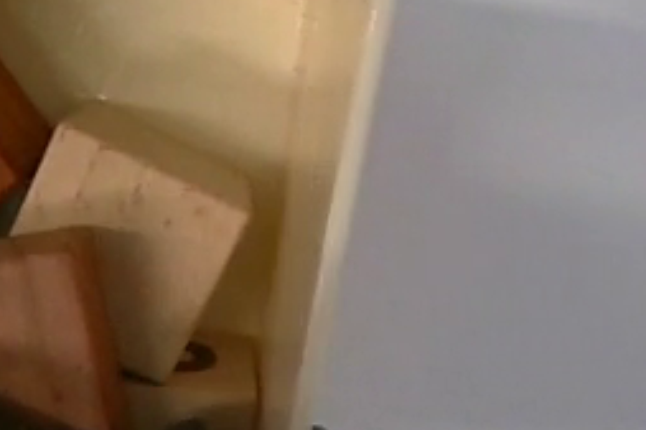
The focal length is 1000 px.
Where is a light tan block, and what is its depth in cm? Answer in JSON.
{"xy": [169, 209], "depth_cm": 13.9}
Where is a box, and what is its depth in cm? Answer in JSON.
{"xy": [247, 47], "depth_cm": 16.2}
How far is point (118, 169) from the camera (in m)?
0.14
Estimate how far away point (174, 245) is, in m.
0.14
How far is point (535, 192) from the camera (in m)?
0.18
